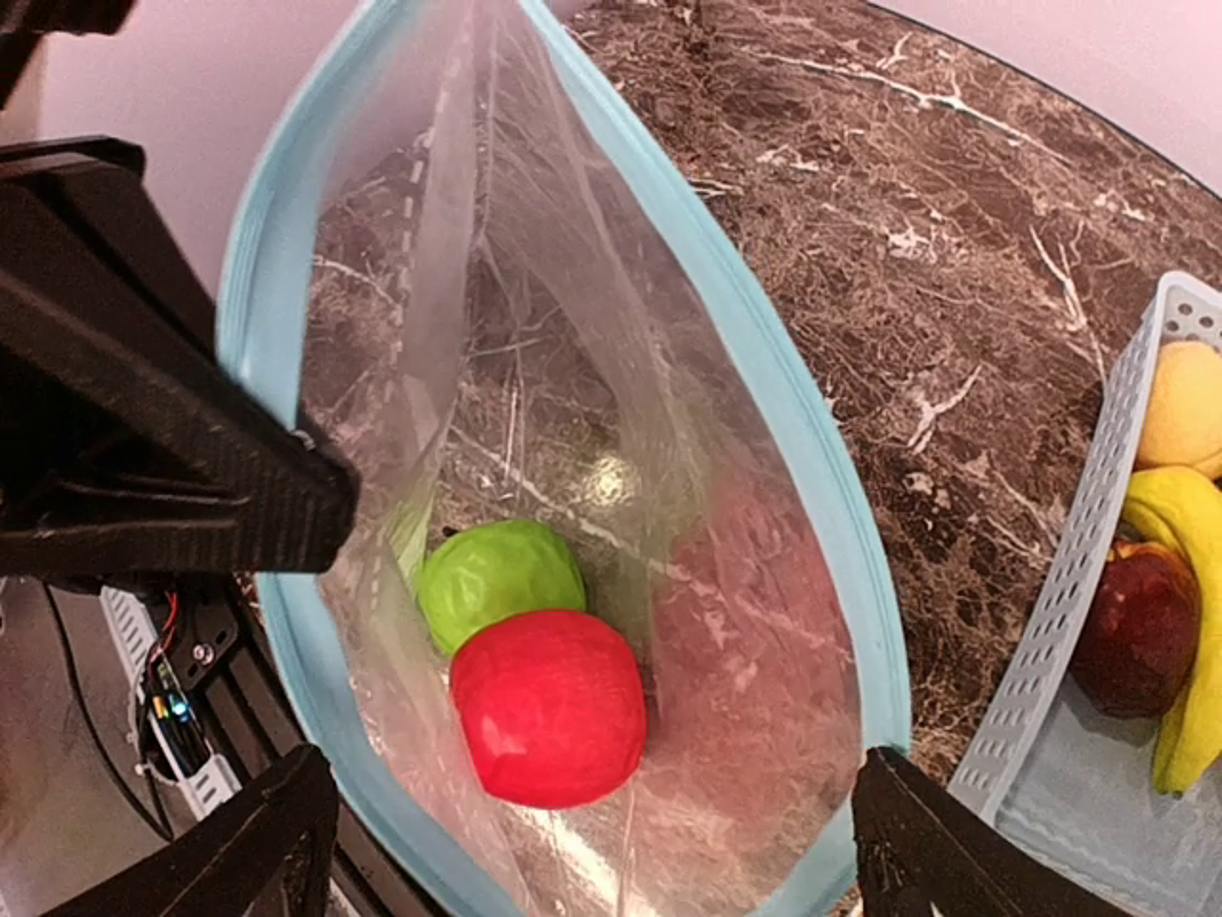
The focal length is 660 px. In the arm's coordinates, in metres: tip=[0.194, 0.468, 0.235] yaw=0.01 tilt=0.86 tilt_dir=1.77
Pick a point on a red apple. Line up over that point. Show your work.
Red apple: pixel (1135, 650)
Going straight down, the gripper lands at: (698, 738)
Gap right in the picture ≈ 0.196 m
Gap up in the picture ≈ 0.014 m
Picture right, in the arm's axes = (cos(yaw), sin(yaw)) = (cos(0.01), sin(0.01)) = (1.000, 0.010)
Picture up, in the arm's axes = (-sin(yaw), cos(yaw)) = (-0.010, 1.000)
Move = gap right × picture right + gap up × picture up = 0.196 × (1.000, 0.010) + 0.014 × (-0.010, 1.000) = (0.196, 0.016) m
New position = tip + move = (0.194, 0.468) + (0.196, 0.016) = (0.390, 0.484) m
Length of the move = √(0.196² + 0.016²) = 0.197 m
Already lined up (within 0.02 m)? 0.197 ≥ 0.02, so no
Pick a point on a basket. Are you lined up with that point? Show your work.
Basket: pixel (1054, 772)
Going straight down, the gripper lands at: (698, 738)
Gap right in the picture ≈ 0.181 m
Gap up in the picture ≈ -0.039 m
Picture right, in the arm's axes = (cos(yaw), sin(yaw)) = (cos(0.01), sin(0.01)) = (1.000, 0.010)
Picture up, in the arm's axes = (-sin(yaw), cos(yaw)) = (-0.010, 1.000)
Move = gap right × picture right + gap up × picture up = 0.181 × (1.000, 0.010) + (-0.039) × (-0.010, 1.000) = (0.181, -0.037) m
New position = tip + move = (0.194, 0.468) + (0.181, -0.037) = (0.375, 0.431) m
Length of the move = √(0.181² + (-0.037)²) = 0.185 m
Lined up (within 0.02 m)? 0.185 ≥ 0.02, so no
